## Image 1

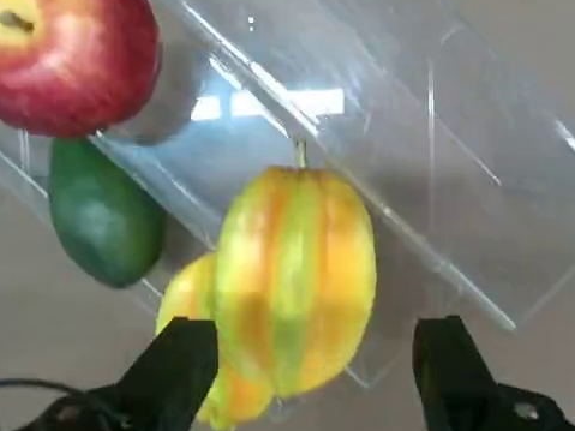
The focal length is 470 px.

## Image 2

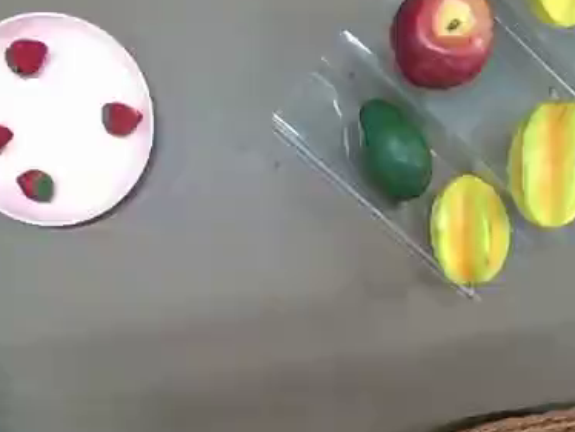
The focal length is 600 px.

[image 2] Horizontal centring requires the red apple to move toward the left.
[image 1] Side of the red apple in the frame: left.
